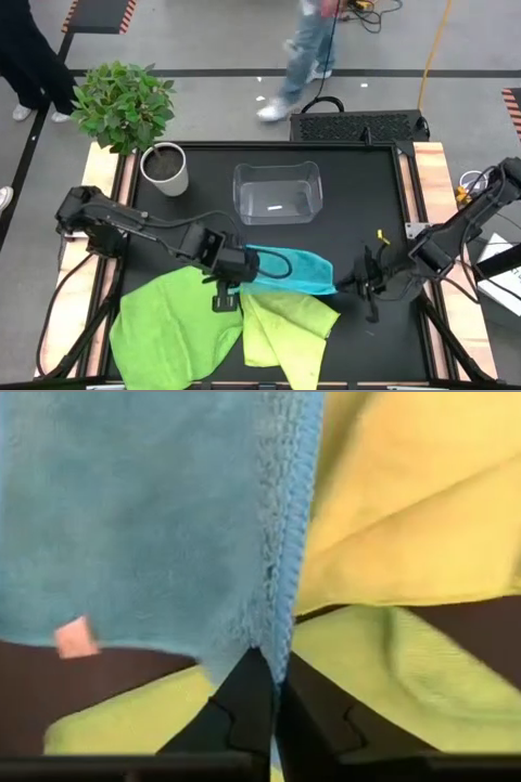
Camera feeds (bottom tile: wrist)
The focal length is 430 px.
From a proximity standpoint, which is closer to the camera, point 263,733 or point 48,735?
point 263,733

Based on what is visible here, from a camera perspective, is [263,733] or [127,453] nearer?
[263,733]

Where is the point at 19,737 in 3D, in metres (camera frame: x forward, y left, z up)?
(0.241, 0.144, -0.090)

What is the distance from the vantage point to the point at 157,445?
0.244 meters

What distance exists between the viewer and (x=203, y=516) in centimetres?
24.7

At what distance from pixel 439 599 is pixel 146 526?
7.02 inches

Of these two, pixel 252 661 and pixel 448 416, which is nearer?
pixel 252 661

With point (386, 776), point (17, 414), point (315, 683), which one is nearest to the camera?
point (386, 776)

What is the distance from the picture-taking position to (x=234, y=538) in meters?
0.247

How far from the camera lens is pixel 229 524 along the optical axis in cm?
24.6

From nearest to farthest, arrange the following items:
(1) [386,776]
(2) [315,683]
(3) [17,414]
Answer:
(1) [386,776]
(2) [315,683]
(3) [17,414]

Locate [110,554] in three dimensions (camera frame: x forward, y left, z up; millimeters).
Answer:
(245, 89, 19)

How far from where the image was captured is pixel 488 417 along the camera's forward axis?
258 mm

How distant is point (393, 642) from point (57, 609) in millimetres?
204

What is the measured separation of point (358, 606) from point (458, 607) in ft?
0.221

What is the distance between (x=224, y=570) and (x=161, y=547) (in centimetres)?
4.0

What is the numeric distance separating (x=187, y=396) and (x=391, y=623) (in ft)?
0.594

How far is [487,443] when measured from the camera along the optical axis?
258 millimetres

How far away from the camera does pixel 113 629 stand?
248 mm

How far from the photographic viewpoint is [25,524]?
0.238 m

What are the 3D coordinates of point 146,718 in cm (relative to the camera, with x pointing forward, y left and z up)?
(24.8, 6.8, -7.8)

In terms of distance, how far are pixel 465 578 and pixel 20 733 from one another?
28.0 cm

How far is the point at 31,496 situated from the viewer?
23.7 cm
